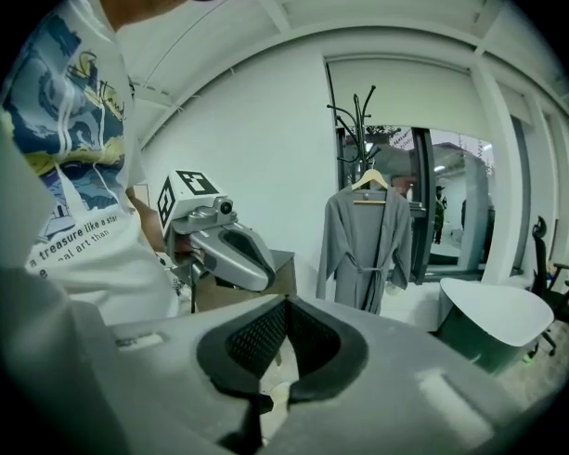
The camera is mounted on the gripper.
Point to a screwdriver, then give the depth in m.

There isn't a screwdriver in this view.

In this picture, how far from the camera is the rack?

The rack is at a depth of 0.64 m.

